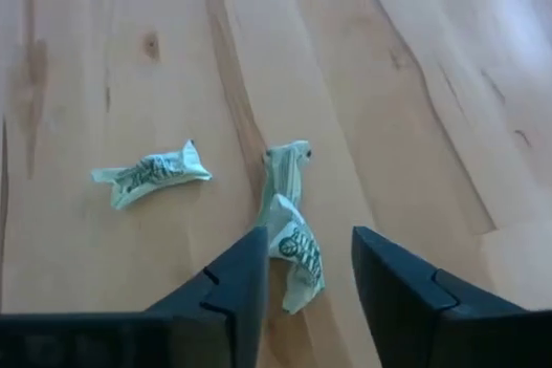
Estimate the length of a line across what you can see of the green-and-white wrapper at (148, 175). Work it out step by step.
True size ≈ 4.2 cm
Endpoints: (112, 188), (199, 158)
Size in pixels = √((199 - 112)² + (188 - 158)²) = 92 px
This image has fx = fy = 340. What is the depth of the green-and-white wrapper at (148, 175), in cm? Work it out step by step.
Distance = focal length · true size / size in pixels = 340 · 4.2 / 92 = 15.5 cm
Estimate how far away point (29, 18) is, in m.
0.208
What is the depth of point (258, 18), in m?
0.210
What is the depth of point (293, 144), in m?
0.163
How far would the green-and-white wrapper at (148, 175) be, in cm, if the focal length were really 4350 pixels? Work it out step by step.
Distance = focal length · true size / size in pixels = 4350 · 4.2 / 92 = 198.6 cm
